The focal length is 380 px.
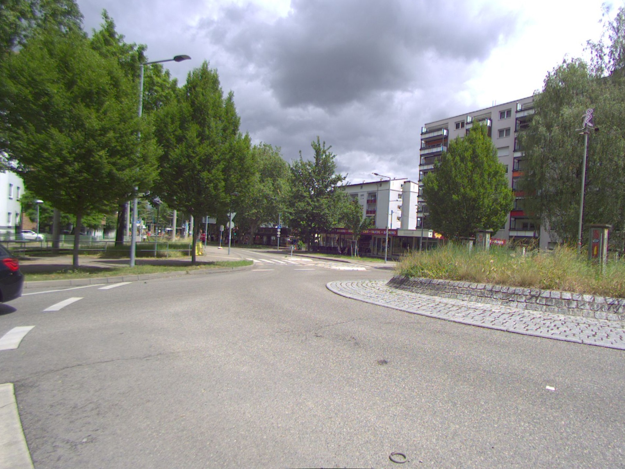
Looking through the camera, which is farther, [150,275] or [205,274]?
[205,274]

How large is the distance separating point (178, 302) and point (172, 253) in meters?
18.4

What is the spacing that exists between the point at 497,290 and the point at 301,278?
290 inches

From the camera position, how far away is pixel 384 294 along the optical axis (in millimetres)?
8978

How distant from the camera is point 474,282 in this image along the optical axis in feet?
28.2

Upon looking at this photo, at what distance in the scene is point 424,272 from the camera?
414 inches

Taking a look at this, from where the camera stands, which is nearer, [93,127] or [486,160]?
[93,127]

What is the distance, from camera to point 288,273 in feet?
54.4

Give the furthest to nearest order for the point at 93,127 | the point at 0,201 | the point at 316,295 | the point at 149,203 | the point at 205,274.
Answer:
the point at 0,201 > the point at 149,203 > the point at 205,274 > the point at 93,127 > the point at 316,295

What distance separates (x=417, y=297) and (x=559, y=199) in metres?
25.9

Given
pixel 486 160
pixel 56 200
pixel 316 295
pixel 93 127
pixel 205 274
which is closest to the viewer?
pixel 316 295

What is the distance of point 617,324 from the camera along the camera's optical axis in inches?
238

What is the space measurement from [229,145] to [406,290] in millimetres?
11304

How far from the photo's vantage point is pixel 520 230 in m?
53.1

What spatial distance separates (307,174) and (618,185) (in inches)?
1318

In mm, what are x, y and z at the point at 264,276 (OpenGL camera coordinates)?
(-1807, -1541, -14818)

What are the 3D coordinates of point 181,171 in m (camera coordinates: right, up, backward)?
(-5.71, 2.66, -17.21)

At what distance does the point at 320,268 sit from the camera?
846 inches

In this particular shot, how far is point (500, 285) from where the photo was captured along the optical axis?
26.6 ft

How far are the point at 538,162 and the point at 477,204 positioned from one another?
33.8ft

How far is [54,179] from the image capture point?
36.9 feet

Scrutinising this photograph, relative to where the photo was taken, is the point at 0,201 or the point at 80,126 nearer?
the point at 80,126

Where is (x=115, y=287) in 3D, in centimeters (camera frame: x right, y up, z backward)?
(-514, -132, -1035)
